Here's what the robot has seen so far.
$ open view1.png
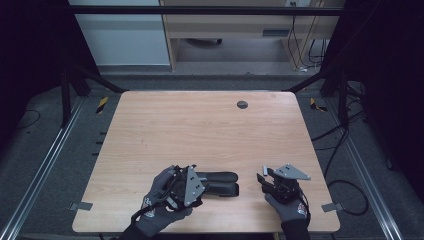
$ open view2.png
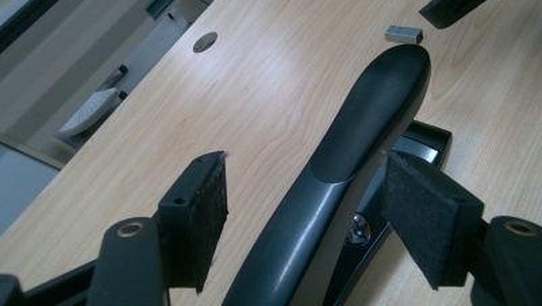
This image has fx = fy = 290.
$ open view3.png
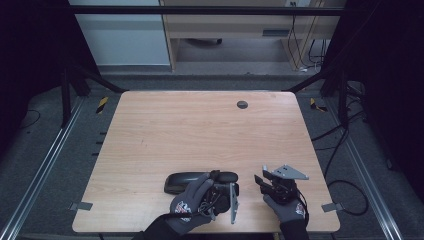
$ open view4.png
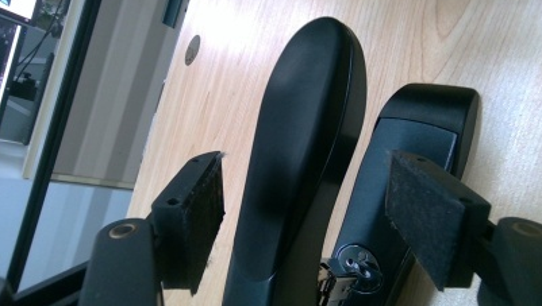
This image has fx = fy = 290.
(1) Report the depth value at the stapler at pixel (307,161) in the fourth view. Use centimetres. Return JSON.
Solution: {"estimate_cm": 9.3}
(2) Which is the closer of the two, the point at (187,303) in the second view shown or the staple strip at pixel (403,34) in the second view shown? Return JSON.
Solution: {"estimate": "point at (187,303) in the second view shown"}
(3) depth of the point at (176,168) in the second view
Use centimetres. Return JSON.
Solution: {"estimate_cm": 36.0}
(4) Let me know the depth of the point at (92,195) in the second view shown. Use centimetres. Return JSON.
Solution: {"estimate_cm": 40.7}
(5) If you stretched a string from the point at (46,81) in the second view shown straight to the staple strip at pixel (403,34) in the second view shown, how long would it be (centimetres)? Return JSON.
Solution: {"estimate_cm": 144.0}
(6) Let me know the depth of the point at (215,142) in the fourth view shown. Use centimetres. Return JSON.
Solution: {"estimate_cm": 34.4}
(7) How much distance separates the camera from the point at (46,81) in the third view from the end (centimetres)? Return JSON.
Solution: {"estimate_cm": 123.7}
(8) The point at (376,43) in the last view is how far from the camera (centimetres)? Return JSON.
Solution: {"estimate_cm": 20.2}
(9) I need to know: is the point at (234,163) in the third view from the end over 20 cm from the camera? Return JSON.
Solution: {"estimate": true}
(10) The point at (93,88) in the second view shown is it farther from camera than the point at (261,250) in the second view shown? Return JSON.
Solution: {"estimate": true}
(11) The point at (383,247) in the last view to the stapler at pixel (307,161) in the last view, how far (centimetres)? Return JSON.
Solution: {"estimate_cm": 9.4}
